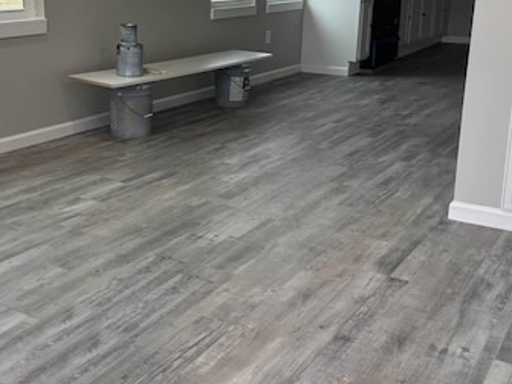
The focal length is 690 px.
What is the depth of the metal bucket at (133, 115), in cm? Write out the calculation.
Edge pixels: (131, 86), (131, 139)
Physical size ≈ 34.9 cm
Apparent size = 139 - 86 = 53 px
Depth = focal length × physical size / apparent size = 690 × 34.9 / 53 = 454.4 cm
